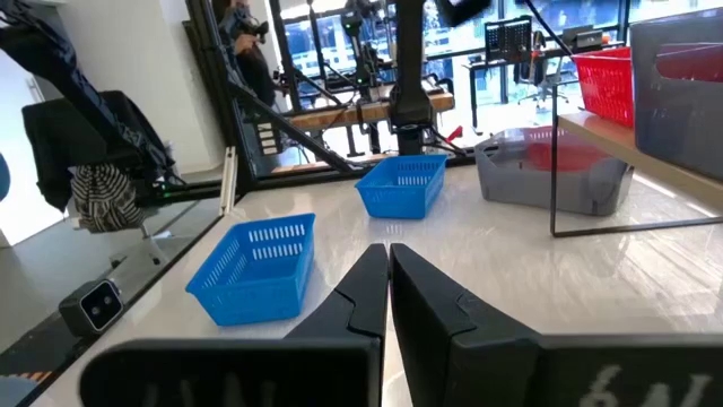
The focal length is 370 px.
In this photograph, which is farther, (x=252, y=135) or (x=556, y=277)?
(x=252, y=135)

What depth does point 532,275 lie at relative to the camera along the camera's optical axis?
0.387 meters

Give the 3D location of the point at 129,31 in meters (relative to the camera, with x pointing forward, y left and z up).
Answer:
(3.196, 2.031, 1.514)

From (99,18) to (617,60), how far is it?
4.076 m

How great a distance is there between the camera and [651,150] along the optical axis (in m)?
0.254

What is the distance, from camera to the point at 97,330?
0.407 meters

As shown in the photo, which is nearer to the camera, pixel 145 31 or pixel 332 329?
pixel 332 329

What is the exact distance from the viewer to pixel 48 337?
425mm

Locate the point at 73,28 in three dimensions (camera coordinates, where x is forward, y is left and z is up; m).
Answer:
(3.204, 2.524, 1.537)

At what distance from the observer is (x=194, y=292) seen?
362mm

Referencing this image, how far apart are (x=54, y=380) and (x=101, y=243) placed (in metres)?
2.746

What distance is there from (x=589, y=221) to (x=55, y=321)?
0.684 m

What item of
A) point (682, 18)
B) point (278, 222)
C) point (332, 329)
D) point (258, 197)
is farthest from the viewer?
point (258, 197)

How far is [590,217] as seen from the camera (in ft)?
1.563

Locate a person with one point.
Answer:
(244, 33)

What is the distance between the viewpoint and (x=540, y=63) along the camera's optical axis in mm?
2850

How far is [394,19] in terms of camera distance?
1.939 ft

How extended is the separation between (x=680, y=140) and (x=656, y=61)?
52 mm
